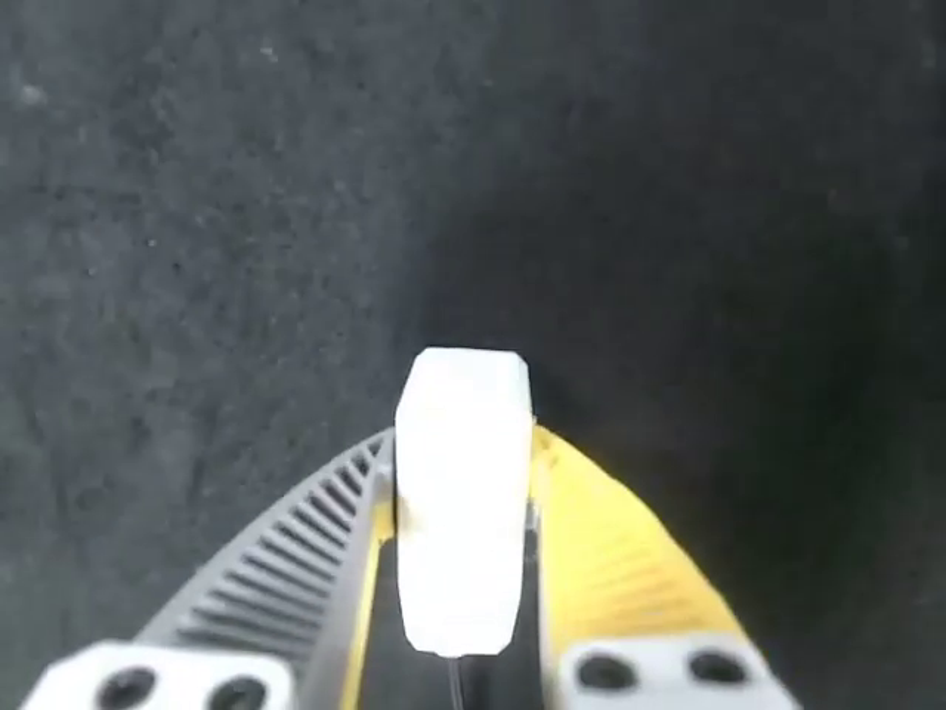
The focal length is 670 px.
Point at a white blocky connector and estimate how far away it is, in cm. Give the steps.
Position in the image: (464, 410)
Edge pixels: (397, 499), (525, 507)
Apparent size = √((525 - 397)² + (507 - 499)²) = 128 px
Real size ≈ 2.2 cm
Depth = focal length · real size / apparent size = 670 · 2.2 / 128 = 11.5 cm
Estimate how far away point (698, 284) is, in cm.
12.4
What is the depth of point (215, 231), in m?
0.12
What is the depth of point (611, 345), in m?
0.13
